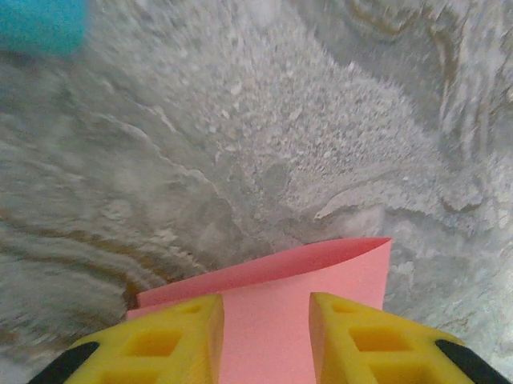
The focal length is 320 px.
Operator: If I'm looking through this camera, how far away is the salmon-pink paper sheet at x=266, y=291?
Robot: Approximately 11.5 cm
